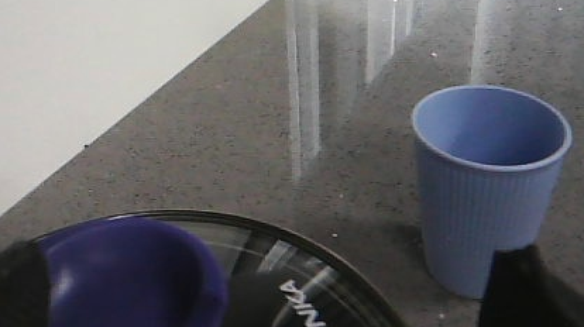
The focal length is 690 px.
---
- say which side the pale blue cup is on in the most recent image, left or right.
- Right.
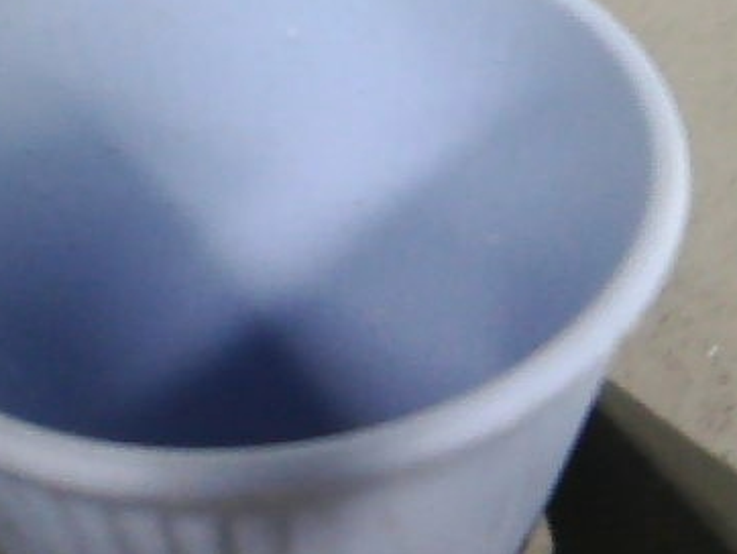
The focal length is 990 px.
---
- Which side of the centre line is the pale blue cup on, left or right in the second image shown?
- Left.
